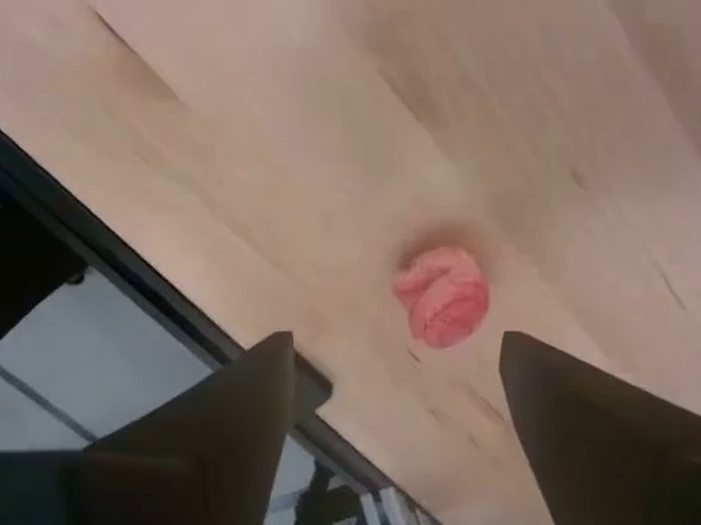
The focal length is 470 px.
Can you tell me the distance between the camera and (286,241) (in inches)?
5.77

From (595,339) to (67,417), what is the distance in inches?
63.09

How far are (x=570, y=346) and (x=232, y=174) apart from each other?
0.113 m

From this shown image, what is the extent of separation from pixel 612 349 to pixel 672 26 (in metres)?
0.087

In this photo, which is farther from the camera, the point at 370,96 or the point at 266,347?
the point at 370,96

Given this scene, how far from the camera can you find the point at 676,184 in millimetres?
111

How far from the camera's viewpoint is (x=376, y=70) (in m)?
0.115

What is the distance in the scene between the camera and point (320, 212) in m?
0.138

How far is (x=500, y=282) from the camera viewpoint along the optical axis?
0.136 metres

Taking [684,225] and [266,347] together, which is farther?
[684,225]

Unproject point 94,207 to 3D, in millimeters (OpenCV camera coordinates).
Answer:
(-85, -18, 158)

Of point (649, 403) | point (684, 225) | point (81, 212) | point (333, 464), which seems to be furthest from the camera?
point (333, 464)

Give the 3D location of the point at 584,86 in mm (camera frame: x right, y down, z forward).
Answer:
(53, -40, 105)

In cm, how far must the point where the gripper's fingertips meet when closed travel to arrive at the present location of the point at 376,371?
6.0

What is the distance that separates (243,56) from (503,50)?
0.208 feet

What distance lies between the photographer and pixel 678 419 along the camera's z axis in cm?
6.4

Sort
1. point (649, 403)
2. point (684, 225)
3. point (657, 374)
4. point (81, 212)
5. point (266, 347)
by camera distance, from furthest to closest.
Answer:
point (81, 212), point (657, 374), point (684, 225), point (266, 347), point (649, 403)

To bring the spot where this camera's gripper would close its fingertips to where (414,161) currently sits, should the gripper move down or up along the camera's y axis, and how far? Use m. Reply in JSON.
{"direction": "up", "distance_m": 0.046}

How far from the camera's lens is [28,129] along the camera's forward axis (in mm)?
148

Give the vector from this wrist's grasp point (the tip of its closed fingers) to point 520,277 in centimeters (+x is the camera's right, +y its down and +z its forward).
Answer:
(3.6, -1.5, 2.5)

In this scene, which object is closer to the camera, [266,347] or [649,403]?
[649,403]

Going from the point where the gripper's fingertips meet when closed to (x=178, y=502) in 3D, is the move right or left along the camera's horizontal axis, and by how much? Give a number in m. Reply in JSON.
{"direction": "left", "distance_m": 0.031}

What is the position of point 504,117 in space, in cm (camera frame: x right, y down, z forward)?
(3.7, -3.5, 11.3)

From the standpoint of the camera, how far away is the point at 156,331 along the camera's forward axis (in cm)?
18.3

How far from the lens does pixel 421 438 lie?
178mm

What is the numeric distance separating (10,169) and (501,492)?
0.212 m

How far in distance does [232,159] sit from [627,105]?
101 mm
